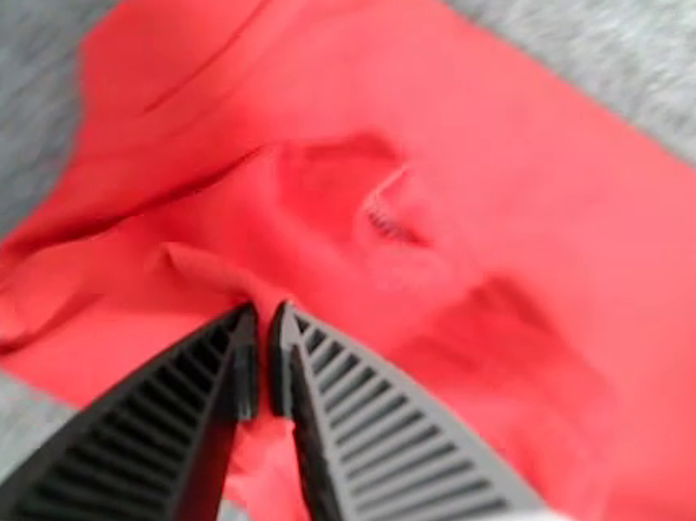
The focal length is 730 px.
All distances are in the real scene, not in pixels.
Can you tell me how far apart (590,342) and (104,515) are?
0.129 meters

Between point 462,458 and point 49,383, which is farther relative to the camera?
point 49,383

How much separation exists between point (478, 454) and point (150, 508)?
39 mm

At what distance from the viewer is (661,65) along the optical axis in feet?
0.619

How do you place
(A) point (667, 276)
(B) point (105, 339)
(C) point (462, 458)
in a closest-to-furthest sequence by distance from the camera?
(C) point (462, 458), (B) point (105, 339), (A) point (667, 276)

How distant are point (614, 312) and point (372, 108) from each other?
75 millimetres

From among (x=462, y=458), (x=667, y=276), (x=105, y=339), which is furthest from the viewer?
(x=667, y=276)

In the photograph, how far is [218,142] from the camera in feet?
0.504

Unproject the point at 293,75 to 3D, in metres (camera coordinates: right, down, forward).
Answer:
(-0.012, -0.041, 0.158)

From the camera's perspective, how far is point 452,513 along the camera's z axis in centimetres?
8.3

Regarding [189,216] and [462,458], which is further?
[189,216]

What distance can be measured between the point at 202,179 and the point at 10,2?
60 millimetres

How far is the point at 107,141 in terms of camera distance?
0.494ft

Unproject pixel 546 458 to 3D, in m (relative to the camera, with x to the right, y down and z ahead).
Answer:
(0.043, 0.043, 0.170)

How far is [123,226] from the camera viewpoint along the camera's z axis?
0.150m

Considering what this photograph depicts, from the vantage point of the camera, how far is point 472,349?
0.170 meters

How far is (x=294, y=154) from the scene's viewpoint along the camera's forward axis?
0.522 ft

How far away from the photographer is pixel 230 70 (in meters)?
0.152

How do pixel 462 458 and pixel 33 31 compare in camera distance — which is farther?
pixel 33 31

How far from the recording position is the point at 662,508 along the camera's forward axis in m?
0.186

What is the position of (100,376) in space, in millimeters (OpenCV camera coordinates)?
(-49, 23, 145)

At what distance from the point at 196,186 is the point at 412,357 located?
60mm

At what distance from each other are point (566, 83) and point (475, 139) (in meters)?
0.029
